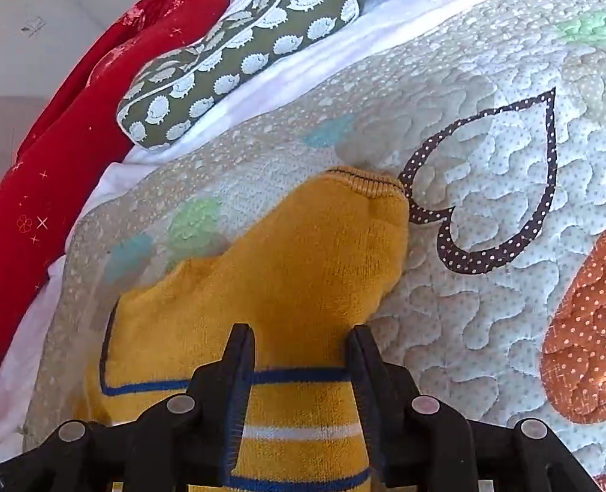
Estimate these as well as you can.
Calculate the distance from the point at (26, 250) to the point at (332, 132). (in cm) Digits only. 59.1
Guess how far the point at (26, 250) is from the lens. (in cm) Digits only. 53.8
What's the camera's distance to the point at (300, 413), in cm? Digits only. 12.7
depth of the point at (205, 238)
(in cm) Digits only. 33.5
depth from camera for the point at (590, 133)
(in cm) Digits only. 16.2
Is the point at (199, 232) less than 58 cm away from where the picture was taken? Yes.
